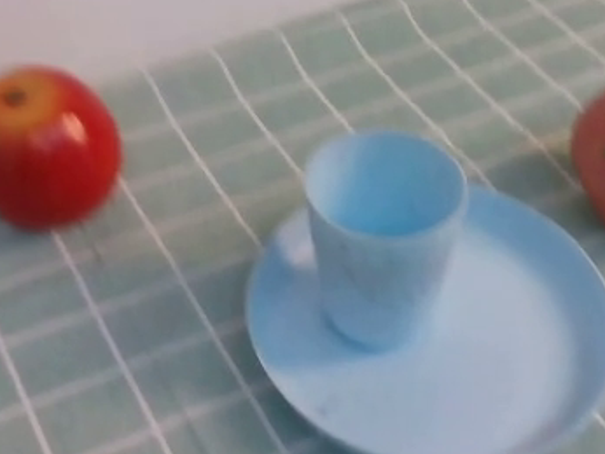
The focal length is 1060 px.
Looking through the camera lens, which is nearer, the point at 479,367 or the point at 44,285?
the point at 479,367

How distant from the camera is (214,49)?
699mm

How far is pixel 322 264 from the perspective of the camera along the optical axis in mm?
498

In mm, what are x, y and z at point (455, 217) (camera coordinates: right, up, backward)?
(68, 4, -472)

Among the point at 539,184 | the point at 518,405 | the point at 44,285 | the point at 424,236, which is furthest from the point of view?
the point at 539,184

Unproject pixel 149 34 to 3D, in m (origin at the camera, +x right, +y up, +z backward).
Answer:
(-0.095, 0.121, -0.671)

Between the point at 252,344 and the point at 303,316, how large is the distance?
0.141 feet

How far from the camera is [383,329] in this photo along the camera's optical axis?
508mm

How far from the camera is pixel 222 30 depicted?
70.0 centimetres

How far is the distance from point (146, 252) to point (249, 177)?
8.0 centimetres

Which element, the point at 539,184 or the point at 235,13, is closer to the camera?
the point at 539,184

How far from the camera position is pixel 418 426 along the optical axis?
1.617 feet

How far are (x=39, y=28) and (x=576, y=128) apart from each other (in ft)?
1.028

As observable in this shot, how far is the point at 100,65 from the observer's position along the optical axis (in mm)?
667

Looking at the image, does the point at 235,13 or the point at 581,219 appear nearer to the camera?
the point at 581,219

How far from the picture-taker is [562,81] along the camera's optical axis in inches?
26.84

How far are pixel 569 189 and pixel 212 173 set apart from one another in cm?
20.7

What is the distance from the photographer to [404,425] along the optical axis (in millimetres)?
494

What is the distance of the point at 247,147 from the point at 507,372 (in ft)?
0.707

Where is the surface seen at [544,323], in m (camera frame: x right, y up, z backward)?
(0.123, -0.049, -0.535)

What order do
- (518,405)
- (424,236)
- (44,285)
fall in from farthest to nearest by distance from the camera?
(44,285)
(518,405)
(424,236)

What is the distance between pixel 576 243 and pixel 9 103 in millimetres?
299

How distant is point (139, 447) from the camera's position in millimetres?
488
